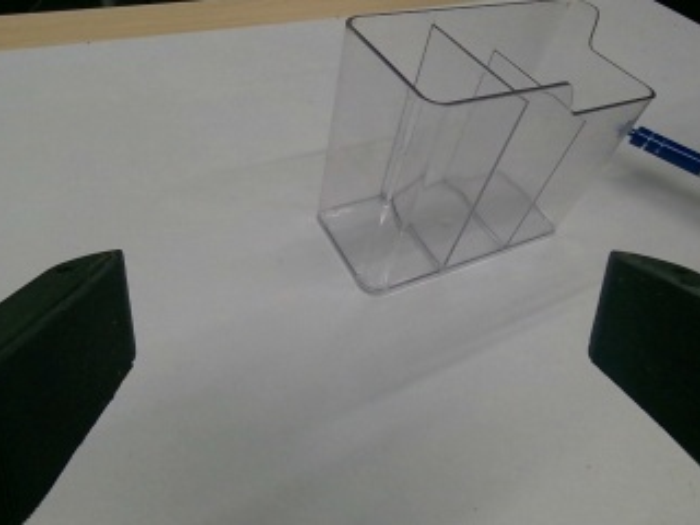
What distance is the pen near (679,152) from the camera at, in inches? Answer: Depth: 11.6 inches.
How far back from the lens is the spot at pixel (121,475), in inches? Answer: It's roughly 6.2 inches from the lens.
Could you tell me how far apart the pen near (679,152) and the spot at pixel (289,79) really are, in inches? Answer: roughly 9.9 inches
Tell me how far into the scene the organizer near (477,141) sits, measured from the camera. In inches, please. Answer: The camera is 6.6 inches from the organizer near (477,141).
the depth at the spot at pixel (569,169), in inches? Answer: Around 8.7 inches.
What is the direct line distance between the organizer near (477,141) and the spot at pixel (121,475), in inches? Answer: Approximately 6.6 inches.
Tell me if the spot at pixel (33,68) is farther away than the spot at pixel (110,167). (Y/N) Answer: Y
